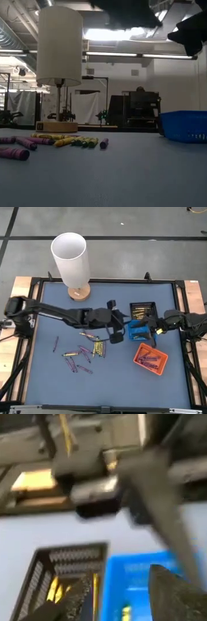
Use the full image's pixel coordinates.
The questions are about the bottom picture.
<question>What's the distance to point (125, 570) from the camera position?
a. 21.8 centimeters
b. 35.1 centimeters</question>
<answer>b</answer>
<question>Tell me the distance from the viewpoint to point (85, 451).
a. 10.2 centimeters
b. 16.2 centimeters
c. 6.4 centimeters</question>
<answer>b</answer>
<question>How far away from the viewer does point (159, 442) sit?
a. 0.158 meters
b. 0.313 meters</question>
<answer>a</answer>
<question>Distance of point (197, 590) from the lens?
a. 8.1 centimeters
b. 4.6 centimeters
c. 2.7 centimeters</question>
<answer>a</answer>
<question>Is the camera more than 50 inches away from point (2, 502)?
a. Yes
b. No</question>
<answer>b</answer>
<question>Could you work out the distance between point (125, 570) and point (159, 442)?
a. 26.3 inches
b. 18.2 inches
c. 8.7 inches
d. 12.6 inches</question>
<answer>c</answer>
